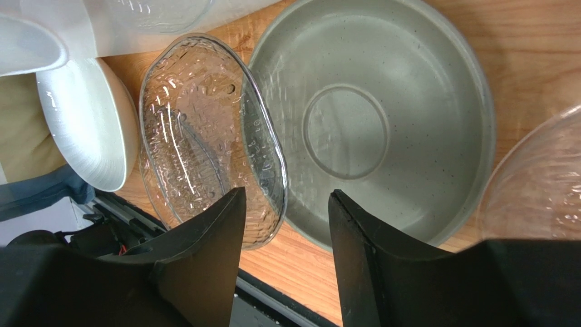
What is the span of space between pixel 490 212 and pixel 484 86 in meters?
0.057

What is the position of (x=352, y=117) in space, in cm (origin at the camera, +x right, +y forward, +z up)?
(3.7, 16.4, 2.5)

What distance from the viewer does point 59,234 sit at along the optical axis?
1.509 ft

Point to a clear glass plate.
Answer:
(205, 129)

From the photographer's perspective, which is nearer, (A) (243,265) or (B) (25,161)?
(A) (243,265)

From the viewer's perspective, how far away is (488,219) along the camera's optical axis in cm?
13.4

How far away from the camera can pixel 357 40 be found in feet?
0.491

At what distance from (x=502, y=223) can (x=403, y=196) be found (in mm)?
45

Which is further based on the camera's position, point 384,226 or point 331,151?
point 331,151

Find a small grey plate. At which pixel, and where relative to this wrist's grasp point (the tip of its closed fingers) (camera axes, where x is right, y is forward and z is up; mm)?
[382,122], offset (51, 4, 38)

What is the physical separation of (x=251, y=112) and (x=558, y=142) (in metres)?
0.150

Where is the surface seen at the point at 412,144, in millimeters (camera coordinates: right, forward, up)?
(63, 147, 9)

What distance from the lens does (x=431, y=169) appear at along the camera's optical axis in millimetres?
144

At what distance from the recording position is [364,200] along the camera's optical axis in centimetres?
17.4

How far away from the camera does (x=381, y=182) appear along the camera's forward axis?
0.537 feet

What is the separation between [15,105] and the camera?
0.462 m

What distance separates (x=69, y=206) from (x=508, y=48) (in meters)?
0.852

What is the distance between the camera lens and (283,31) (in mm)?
162
